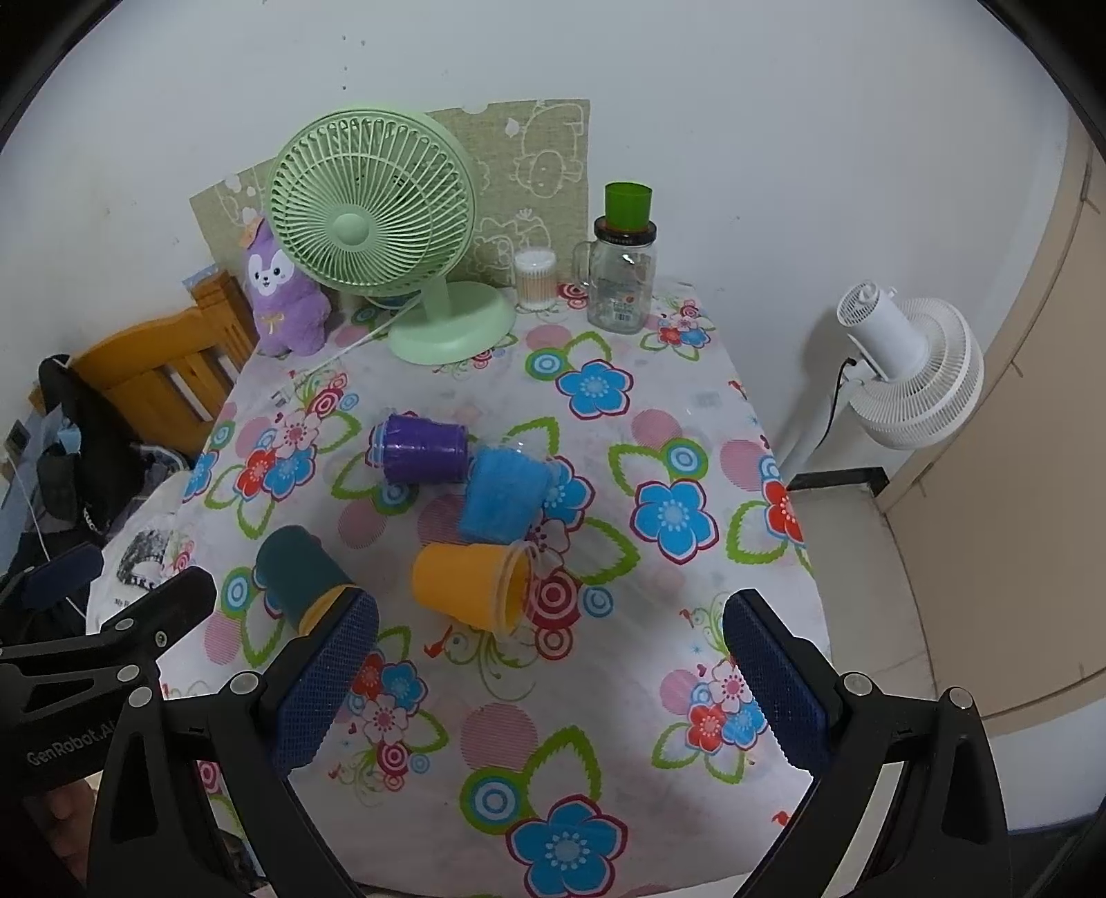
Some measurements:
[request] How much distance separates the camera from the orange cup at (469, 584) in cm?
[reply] 28.0 cm
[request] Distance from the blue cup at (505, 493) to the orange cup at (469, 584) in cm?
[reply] 8.1 cm
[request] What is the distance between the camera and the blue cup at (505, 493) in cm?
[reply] 33.0 cm
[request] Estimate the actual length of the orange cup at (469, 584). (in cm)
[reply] 9.0 cm
